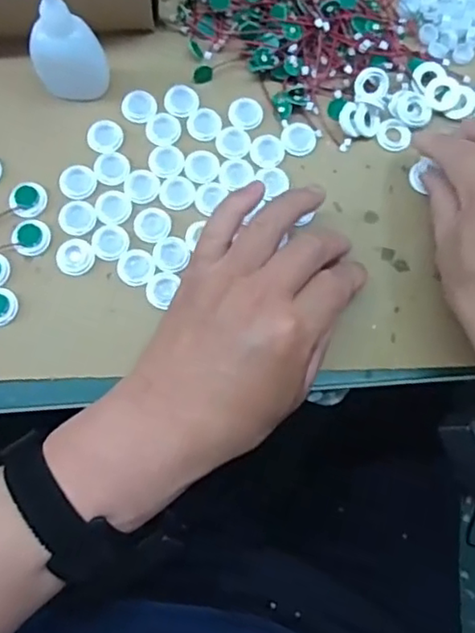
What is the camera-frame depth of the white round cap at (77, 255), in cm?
38.5
